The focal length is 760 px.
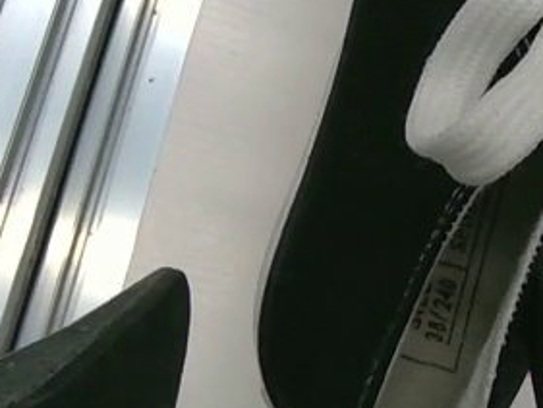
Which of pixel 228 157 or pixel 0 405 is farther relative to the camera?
pixel 228 157

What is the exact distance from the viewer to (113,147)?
1.122 ft

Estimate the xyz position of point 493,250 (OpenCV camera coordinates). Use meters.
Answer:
(0.044, 0.009, 0.148)

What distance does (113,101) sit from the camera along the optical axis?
1.137ft

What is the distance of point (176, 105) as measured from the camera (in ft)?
1.144

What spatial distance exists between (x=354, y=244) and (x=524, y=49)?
5.4 centimetres

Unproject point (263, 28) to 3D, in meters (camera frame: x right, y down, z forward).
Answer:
(-0.003, -0.083, 0.361)

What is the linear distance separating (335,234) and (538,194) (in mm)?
41

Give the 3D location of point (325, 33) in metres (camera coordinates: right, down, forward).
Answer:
(0.026, -0.082, 0.363)

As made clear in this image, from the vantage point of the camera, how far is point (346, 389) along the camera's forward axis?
0.149 m

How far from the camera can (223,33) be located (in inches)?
14.11

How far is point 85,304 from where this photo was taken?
327 mm

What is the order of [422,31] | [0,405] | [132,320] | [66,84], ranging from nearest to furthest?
1. [0,405]
2. [132,320]
3. [422,31]
4. [66,84]

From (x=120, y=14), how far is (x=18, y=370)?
0.918 ft

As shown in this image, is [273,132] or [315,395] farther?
[273,132]

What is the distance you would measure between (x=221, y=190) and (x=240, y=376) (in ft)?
0.265

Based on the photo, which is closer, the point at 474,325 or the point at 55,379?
the point at 55,379

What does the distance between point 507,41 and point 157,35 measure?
0.260 metres

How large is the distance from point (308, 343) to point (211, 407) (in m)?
0.178

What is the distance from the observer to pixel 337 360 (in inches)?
5.94

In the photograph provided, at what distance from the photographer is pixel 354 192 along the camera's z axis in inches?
6.00

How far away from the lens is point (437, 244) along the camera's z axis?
14.3cm

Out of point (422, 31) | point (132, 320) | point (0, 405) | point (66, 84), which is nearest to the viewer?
point (0, 405)
